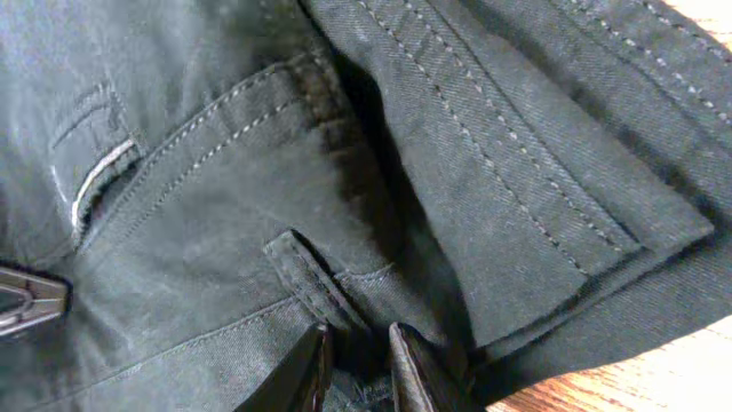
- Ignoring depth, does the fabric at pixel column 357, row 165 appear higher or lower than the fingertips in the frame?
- Higher.
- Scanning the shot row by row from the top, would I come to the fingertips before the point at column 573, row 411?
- Yes.
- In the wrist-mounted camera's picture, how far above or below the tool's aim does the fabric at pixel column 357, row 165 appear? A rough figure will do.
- 42 mm up.
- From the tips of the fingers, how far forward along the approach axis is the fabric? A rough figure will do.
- About 15 mm.
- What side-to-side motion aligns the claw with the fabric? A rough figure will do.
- 1 mm to the left.
